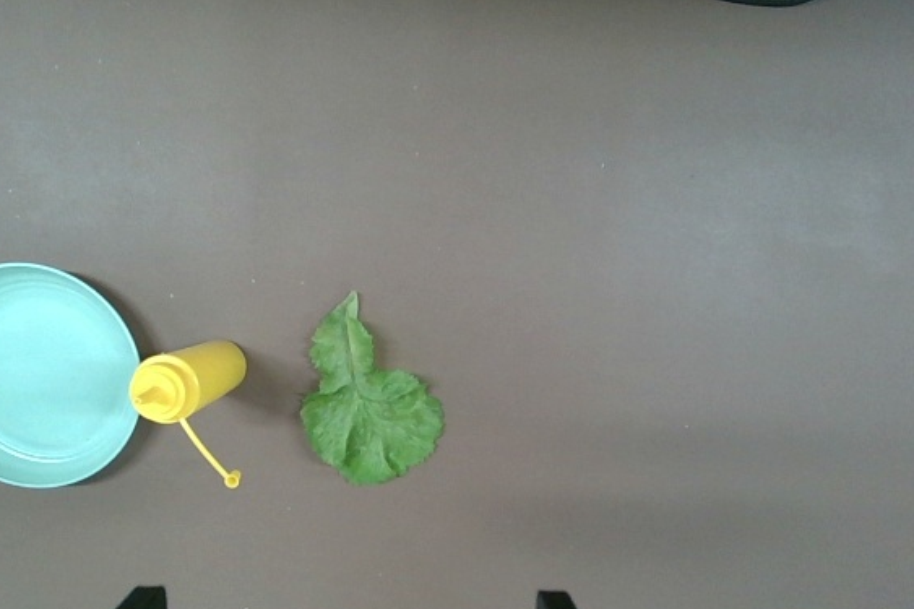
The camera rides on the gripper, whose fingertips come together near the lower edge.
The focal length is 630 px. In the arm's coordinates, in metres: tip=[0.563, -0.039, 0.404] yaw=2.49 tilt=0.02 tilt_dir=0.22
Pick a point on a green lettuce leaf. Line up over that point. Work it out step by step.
Green lettuce leaf: pixel (374, 423)
Spot straight below the gripper: (387, 386)
Gap right in the image: about -0.012 m
Gap up in the image: about -0.034 m
Image right, in the arm's axes = (cos(yaw), sin(yaw)) = (cos(2.49), sin(2.49)) = (-0.795, 0.606)
Image up, in the arm's axes = (-sin(yaw), cos(yaw)) = (-0.606, -0.795)
Move = gap right * image right + gap up * image up = -0.012 * (-0.795, 0.606) + (-0.034) * (-0.606, -0.795) = (0.030, 0.020) m
New position = tip + move = (0.563, -0.039) + (0.030, 0.020) = (0.593, -0.019) m
Distance to move = sqrt(0.030^2 + 0.020^2) = 0.036 m
Lined up before moving (within 0.02 m)? 0.036 >= 0.02, so no
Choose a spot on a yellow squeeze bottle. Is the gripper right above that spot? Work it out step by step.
Yellow squeeze bottle: pixel (172, 385)
Spot straight below the gripper: (387, 386)
Gap right in the image: about -0.138 m
Gap up in the image: about 0.021 m
Image right, in the arm's axes = (cos(yaw), sin(yaw)) = (cos(2.49), sin(2.49)) = (-0.795, 0.606)
Image up, in the arm's axes = (-sin(yaw), cos(yaw)) = (-0.606, -0.795)
Move = gap right * image right + gap up * image up = -0.138 * (-0.795, 0.606) + 0.021 * (-0.606, -0.795) = (0.097, -0.100) m
New position = tip + move = (0.563, -0.039) + (0.097, -0.100) = (0.660, -0.139) m
Distance to move = sqrt(0.097^2 + (-0.100)^2) = 0.139 m
Lined up (within 0.02 m)? 0.139 >= 0.02, so no
